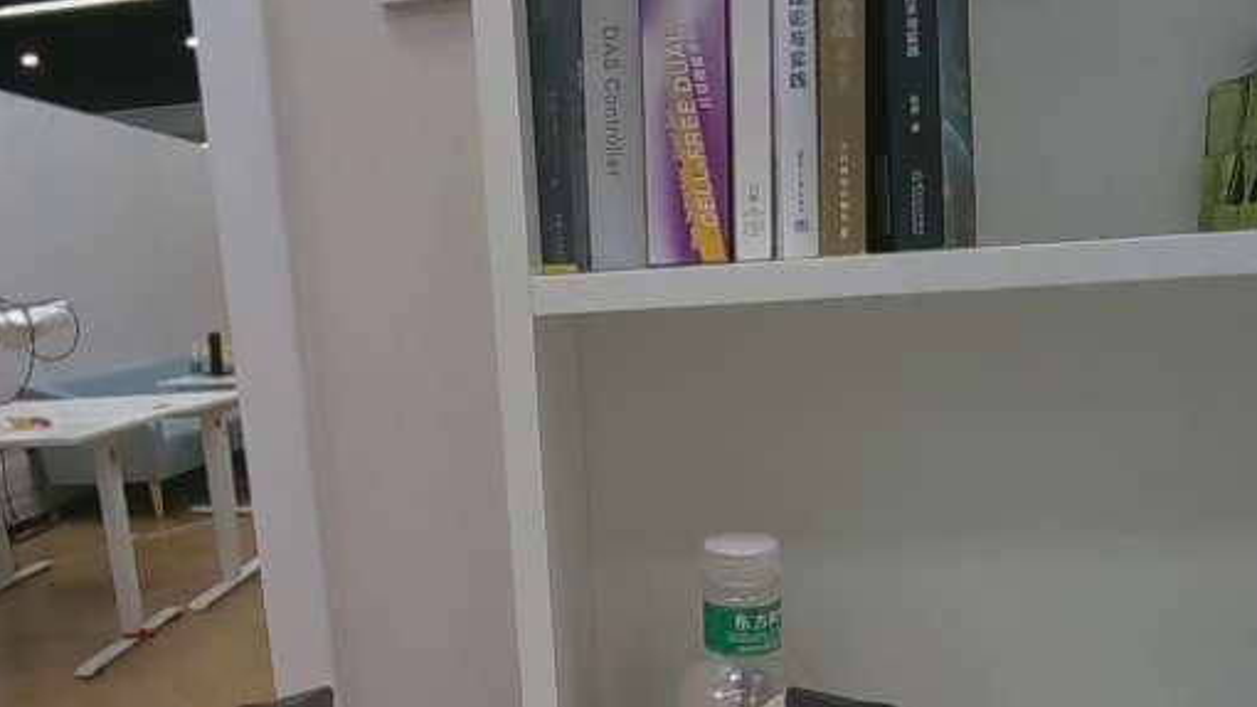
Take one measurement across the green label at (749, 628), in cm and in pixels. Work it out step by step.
Actual span ≈ 3.9 cm
Edge pixels: (703, 630), (779, 627)
Apparent span = √((779 − 703)² + (630 − 627)²) = 76 px
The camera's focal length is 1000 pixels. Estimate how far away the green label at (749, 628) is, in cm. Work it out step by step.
Depth = focal length × actual span ÷ apparent span = 1000 × 3.9 ÷ 76 = 51.3 cm
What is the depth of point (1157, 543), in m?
0.681
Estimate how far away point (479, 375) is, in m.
0.730
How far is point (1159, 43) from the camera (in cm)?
60.7
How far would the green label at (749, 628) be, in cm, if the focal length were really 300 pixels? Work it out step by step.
Depth = focal length × actual span ÷ apparent span = 300 × 3.9 ÷ 76 = 15.4 cm
